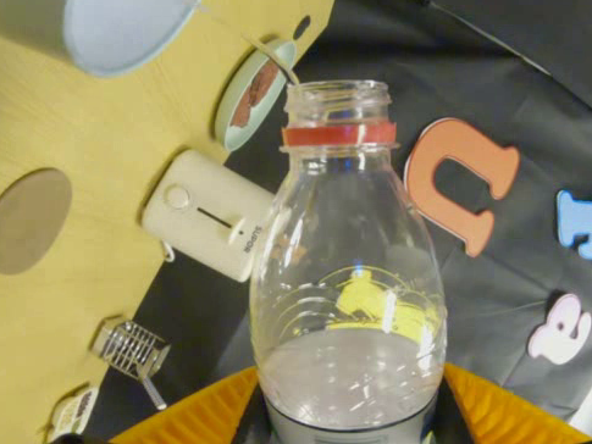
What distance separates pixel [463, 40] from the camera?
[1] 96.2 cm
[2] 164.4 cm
[1]
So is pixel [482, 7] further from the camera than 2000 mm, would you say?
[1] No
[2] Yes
[1]
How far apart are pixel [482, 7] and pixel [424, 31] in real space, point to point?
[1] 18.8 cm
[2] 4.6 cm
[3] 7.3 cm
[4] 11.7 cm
[1]
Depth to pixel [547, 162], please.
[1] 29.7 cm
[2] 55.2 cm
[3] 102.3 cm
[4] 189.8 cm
[3]
